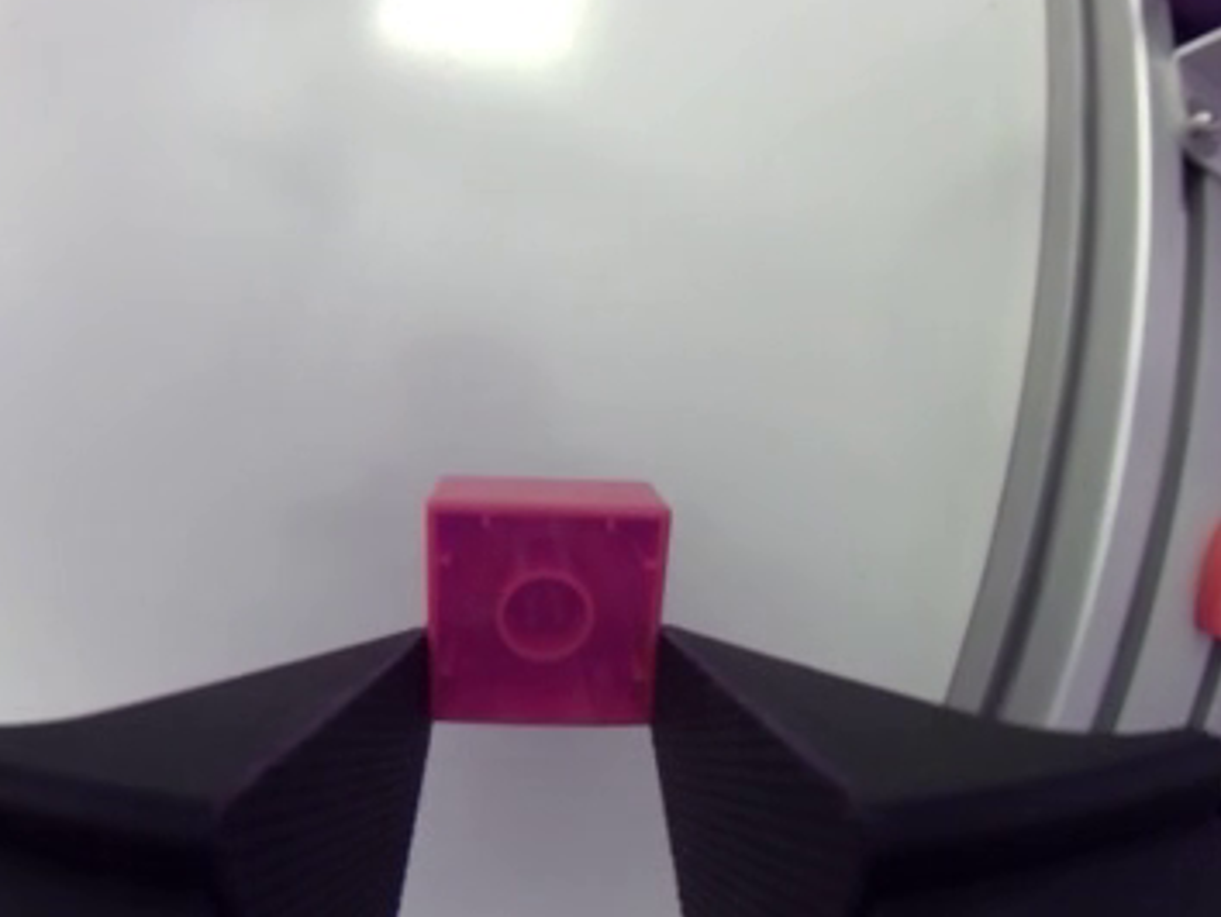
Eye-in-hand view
breadth of the pink brick at (x=546, y=546)	3.1cm.
